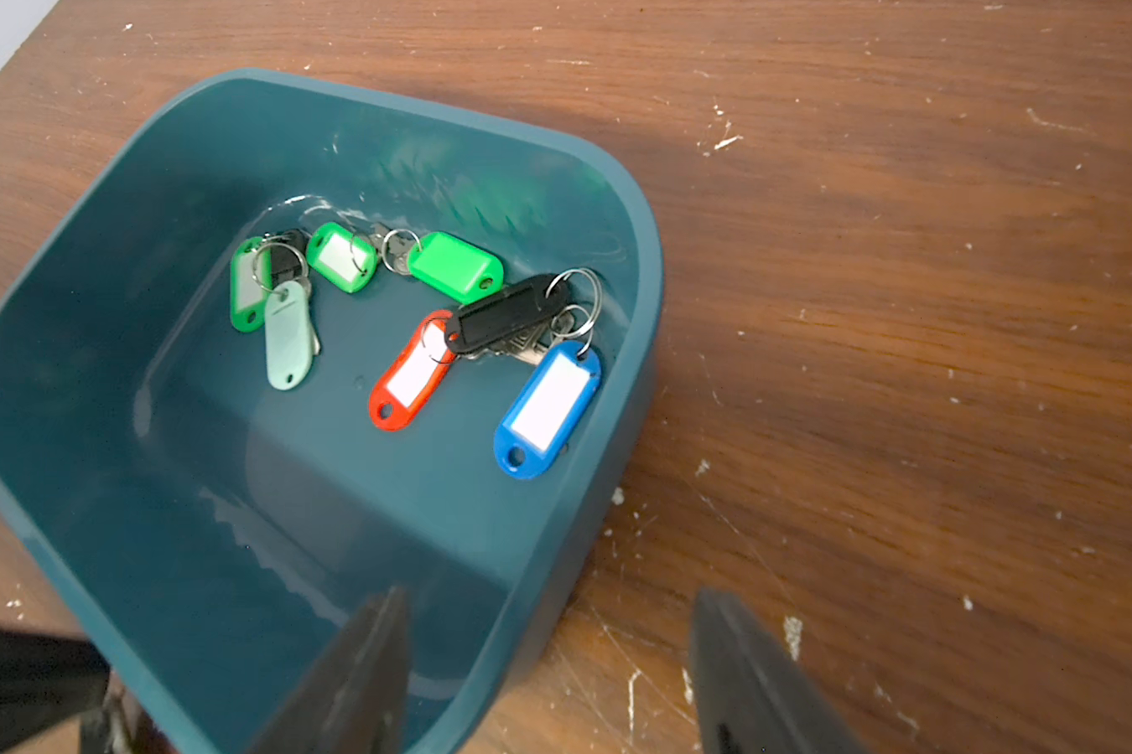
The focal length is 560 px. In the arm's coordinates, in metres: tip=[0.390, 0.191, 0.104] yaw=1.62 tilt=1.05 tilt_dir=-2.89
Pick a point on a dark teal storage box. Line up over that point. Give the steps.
Dark teal storage box: pixel (217, 507)
Going straight down, the gripper lands at: (623, 650)
Error right in the picture ~ -0.161 m
Error up in the picture ~ 0.047 m
Picture right, in the arm's axes = (cos(yaw), sin(yaw)) = (cos(1.62), sin(1.62)) = (-0.049, 0.999)
Picture up, in the arm's axes = (-sin(yaw), cos(yaw)) = (-0.999, -0.049)
Move = error right * picture right + error up * picture up = -0.161 * (-0.049, 0.999) + 0.047 * (-0.999, -0.049) = (-0.039, -0.163) m
New position = tip + move = (0.390, 0.191) + (-0.039, -0.163) = (0.351, 0.028) m
Distance to move = sqrt((-0.039)**2 + (-0.163)**2) = 0.168 m
Already lined up (within 0.02 m)? 0.168 >= 0.02, so no
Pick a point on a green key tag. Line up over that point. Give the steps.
Green key tag: pixel (340, 252)
Going straight down, the gripper lands at: (623, 650)
Error right in the picture ~ -0.113 m
Error up in the picture ~ 0.147 m
Picture right, in the arm's axes = (cos(yaw), sin(yaw)) = (cos(1.62), sin(1.62)) = (-0.049, 0.999)
Picture up, in the arm's axes = (-sin(yaw), cos(yaw)) = (-0.999, -0.049)
Move = error right * picture right + error up * picture up = -0.113 * (-0.049, 0.999) + 0.147 * (-0.999, -0.049) = (-0.141, -0.120) m
New position = tip + move = (0.390, 0.191) + (-0.141, -0.120) = (0.249, 0.071) m
Distance to move = sqrt((-0.141)**2 + (-0.120)**2) = 0.185 m
Already lined up (within 0.02 m)? 0.185 >= 0.02, so no
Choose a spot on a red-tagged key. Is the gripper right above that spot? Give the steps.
Red-tagged key: pixel (407, 384)
Going straight down, the gripper lands at: (623, 650)
Error right in the picture ~ -0.074 m
Error up in the picture ~ 0.084 m
Picture right, in the arm's axes = (cos(yaw), sin(yaw)) = (cos(1.62), sin(1.62)) = (-0.049, 0.999)
Picture up, in the arm's axes = (-sin(yaw), cos(yaw)) = (-0.999, -0.049)
Move = error right * picture right + error up * picture up = -0.074 * (-0.049, 0.999) + 0.084 * (-0.999, -0.049) = (-0.080, -0.078) m
New position = tip + move = (0.390, 0.191) + (-0.080, -0.078) = (0.310, 0.113) m
Distance to move = sqrt((-0.080)**2 + (-0.078)**2) = 0.112 m
Lined up (within 0.02 m)? 0.112 >= 0.02, so no
